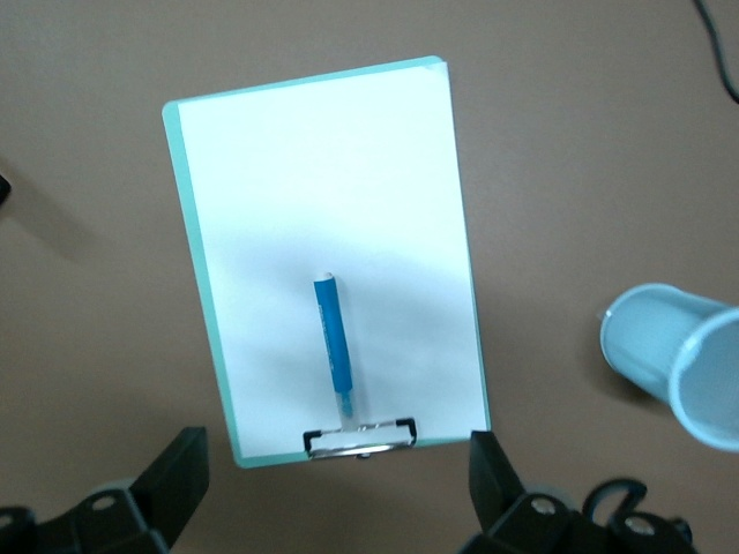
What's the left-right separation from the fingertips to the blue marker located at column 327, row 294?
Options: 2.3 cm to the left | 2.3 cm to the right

2.3 cm to the left

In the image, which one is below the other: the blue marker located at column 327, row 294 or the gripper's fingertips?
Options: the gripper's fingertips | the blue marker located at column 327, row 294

the gripper's fingertips

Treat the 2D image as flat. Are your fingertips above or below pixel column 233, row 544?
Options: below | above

above

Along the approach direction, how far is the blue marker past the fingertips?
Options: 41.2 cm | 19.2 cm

19.2 cm

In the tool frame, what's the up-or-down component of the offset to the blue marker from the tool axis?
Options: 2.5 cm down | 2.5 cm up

2.5 cm up

